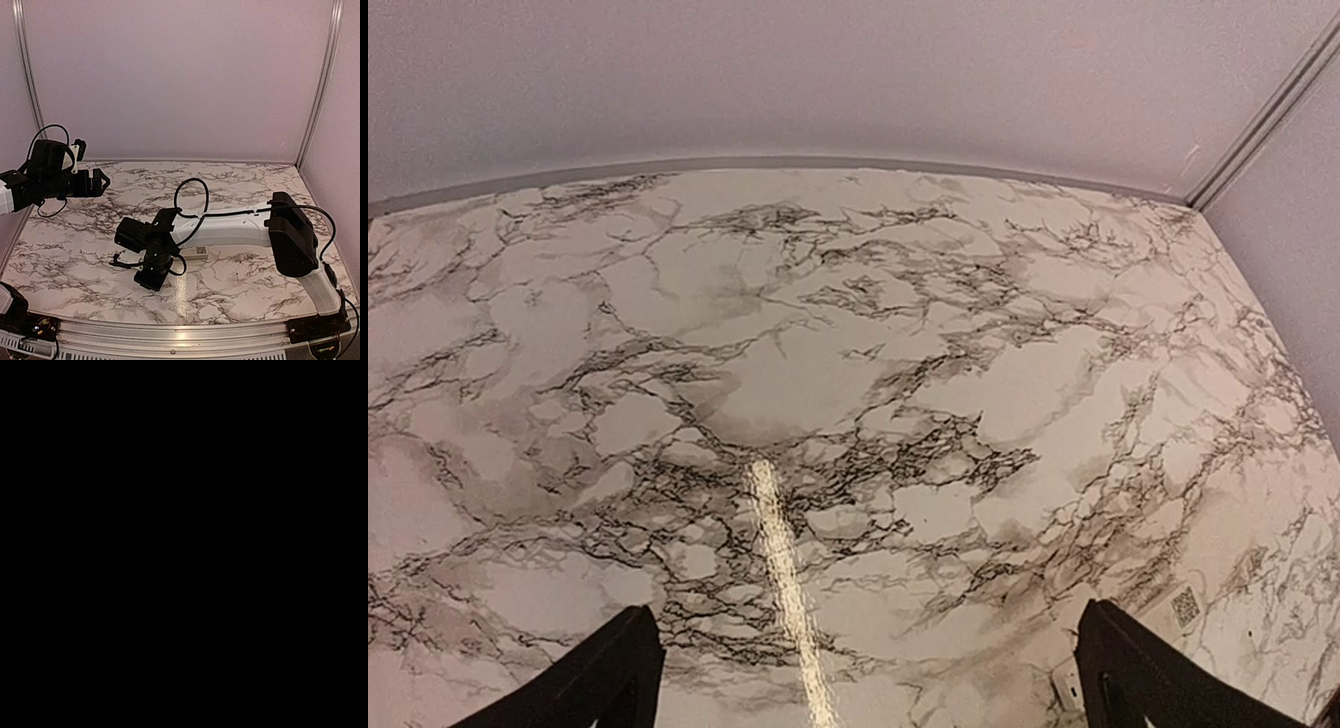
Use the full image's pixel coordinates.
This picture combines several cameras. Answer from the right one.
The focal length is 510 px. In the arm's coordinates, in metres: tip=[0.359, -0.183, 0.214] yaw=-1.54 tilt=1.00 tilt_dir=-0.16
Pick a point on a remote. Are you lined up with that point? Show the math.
Remote: pixel (1066, 688)
Spot straight below the gripper: (770, 651)
Gap right in the picture ≈ 0.199 m
Gap up in the picture ≈ -0.036 m
Picture right, in the arm's axes = (cos(yaw), sin(yaw)) = (cos(-1.54), sin(-1.54)) = (0.031, -1.000)
Picture up, in the arm's axes = (-sin(yaw), cos(yaw)) = (1.000, 0.031)
Move = gap right × picture right + gap up × picture up = 0.199 × (0.031, -1.000) + (-0.036) × (1.000, 0.031) = (-0.030, -0.200) m
Goal = tip + move = (0.359, -0.183) + (-0.030, -0.200) = (0.329, -0.383) m
Length of the move = √((-0.030)² + (-0.200)²) = 0.202 m
Lined up (within 0.02 m)? 0.202 ≥ 0.02, so no
